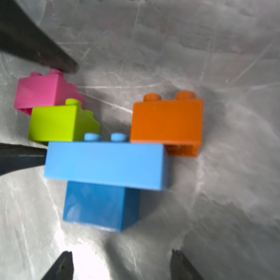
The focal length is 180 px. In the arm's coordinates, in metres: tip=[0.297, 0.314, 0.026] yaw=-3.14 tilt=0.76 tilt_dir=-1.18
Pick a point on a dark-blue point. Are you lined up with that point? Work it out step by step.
Dark-blue point: pixel (98, 204)
Going straight down, the gripper lands at: (124, 254)
Error right in the image ≈ -0.003 m
Error up in the image ≈ 0.026 m
Image right, in the arm's axes = (cos(yaw), sin(yaw)) = (cos(-3.14), sin(-3.14)) = (-1.000, -0.002)
Image up, in the arm's axes = (-sin(yaw), cos(yaw)) = (0.002, -1.000)
Move = error right × image right + error up × image up = -0.003 × (-1.000, -0.002) + 0.026 × (0.002, -1.000) = (0.003, -0.026) m
New position = tip + move = (0.297, 0.314) + (0.003, -0.026) = (0.300, 0.288) m
Distance to move = √(0.003² + (-0.026)²) = 0.026 m
Lined up (within 0.02 m)? 0.026 ≥ 0.02, so no
